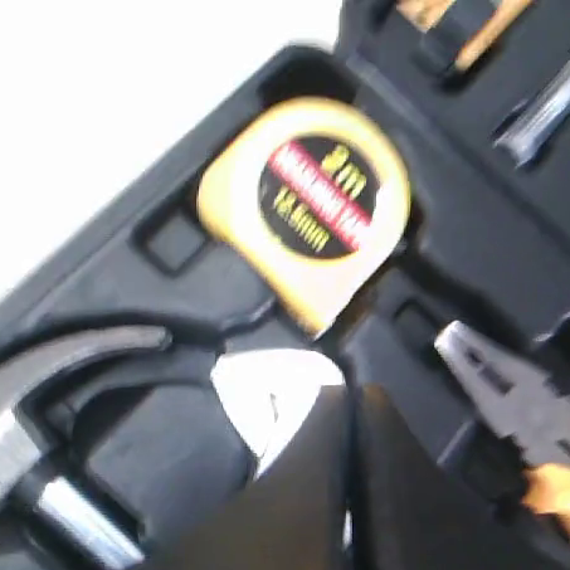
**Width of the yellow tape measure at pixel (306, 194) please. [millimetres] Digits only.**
58

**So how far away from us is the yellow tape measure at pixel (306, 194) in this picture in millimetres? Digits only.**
188

